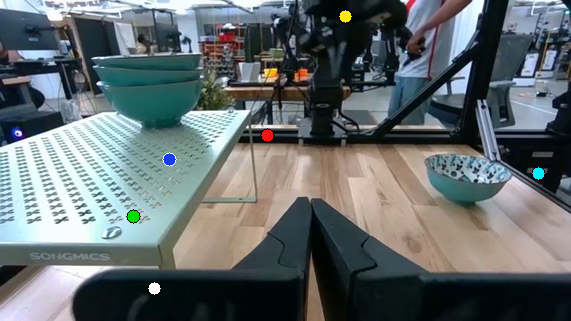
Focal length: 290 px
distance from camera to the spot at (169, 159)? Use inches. ~9.9 inches
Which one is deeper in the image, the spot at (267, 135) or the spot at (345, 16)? The spot at (267, 135)
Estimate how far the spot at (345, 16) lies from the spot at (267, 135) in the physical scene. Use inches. ~16.2 inches
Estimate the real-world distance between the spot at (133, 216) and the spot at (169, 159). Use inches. ~3.8 inches
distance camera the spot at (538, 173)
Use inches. ~30.4 inches
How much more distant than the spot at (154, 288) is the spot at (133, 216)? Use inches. ~5.1 inches
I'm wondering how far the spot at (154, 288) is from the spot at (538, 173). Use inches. ~39.9 inches
